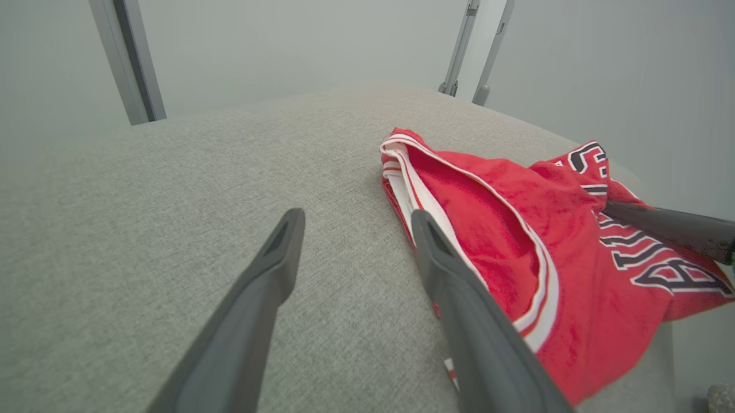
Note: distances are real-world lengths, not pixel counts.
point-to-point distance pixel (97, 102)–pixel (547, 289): 67.6 cm
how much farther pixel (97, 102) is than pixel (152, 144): 22.7 cm
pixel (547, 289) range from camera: 14.7 cm
